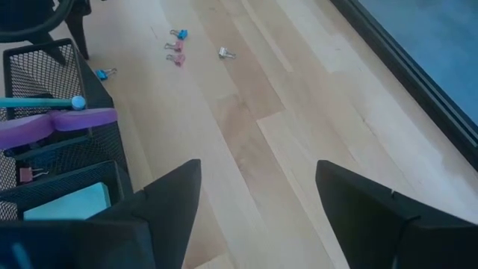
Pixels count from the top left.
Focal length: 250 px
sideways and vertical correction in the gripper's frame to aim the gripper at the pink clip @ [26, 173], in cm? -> To line the gripper up with the pink clip @ [26, 173] in its own frame, it should move 23.1 centimeters left and 7.0 centimeters down.
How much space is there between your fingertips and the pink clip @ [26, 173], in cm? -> The fingertips are 27.0 centimeters from the pink clip @ [26, 173].
